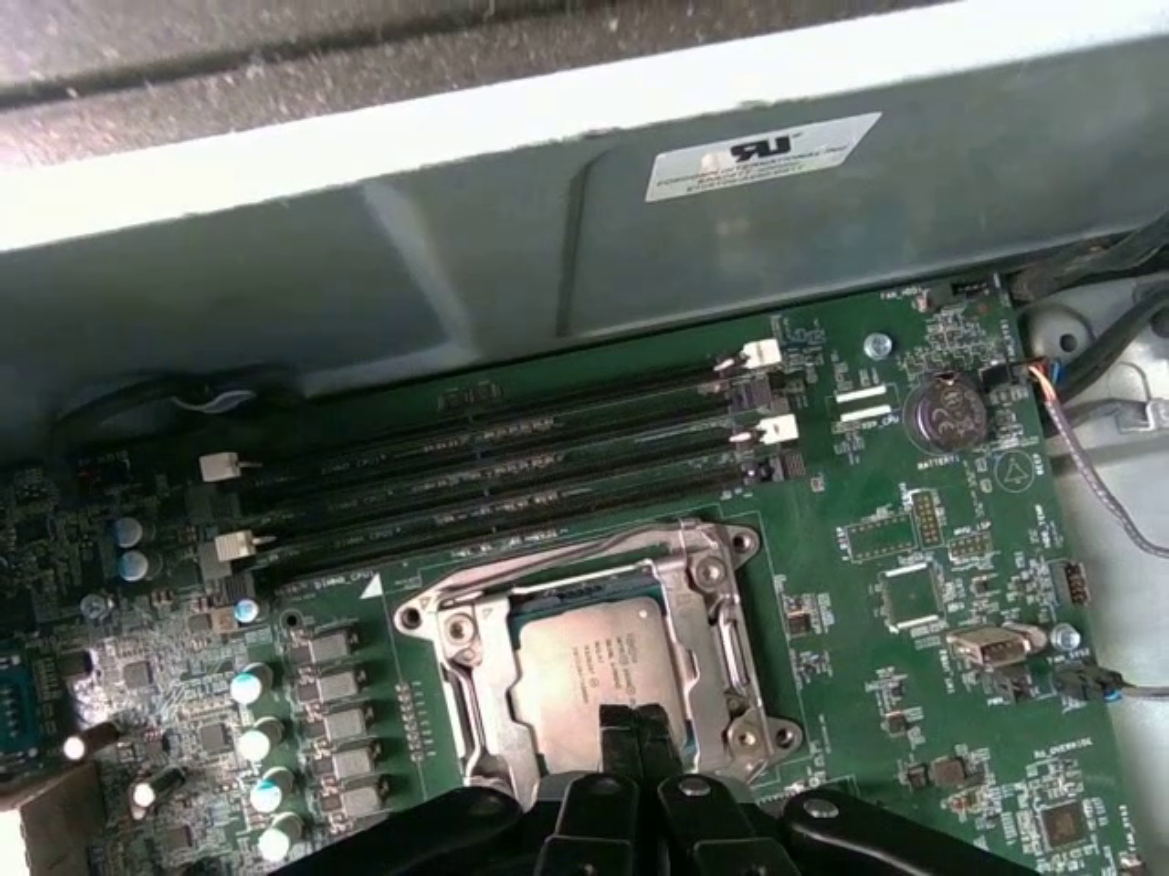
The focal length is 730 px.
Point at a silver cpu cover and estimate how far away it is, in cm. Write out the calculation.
Location: (541, 643)
Edges: (449, 708), (747, 642)
Size in pixels = √((747 − 449)² + (708 − 642)²) = 305 px
True size ≈ 8.2 cm
Distance = focal length × true size ÷ size in pixels = 730 × 8.2 ÷ 305 = 19.6 cm
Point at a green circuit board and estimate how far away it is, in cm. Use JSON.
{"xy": [906, 533], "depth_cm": 20.8}
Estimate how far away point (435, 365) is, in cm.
19.7
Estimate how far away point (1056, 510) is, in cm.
21.2
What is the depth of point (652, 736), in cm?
13.2
